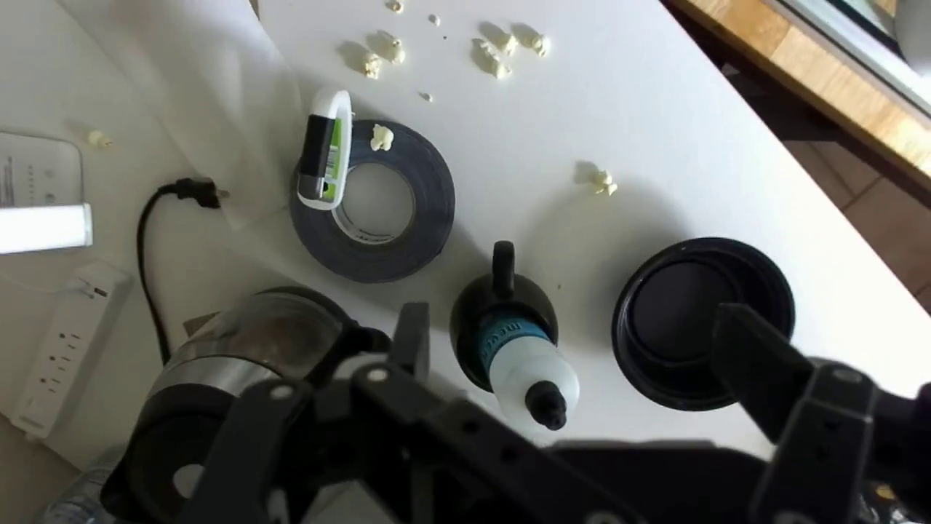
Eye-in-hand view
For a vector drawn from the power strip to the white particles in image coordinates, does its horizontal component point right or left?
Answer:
right
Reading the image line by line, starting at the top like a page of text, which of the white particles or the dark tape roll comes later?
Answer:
the dark tape roll
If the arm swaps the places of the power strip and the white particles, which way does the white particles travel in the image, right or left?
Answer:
left
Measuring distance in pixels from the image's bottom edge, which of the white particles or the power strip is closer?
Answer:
the power strip
